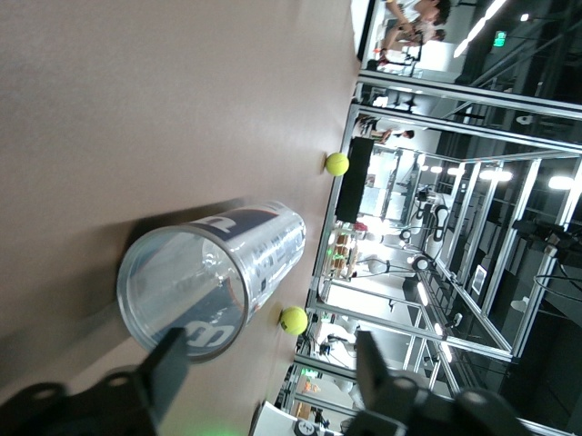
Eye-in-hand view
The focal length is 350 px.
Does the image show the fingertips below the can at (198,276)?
Yes
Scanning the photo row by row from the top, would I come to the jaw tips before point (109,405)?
Yes
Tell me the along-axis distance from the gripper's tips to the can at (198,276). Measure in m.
0.096 meters
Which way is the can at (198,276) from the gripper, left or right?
Left
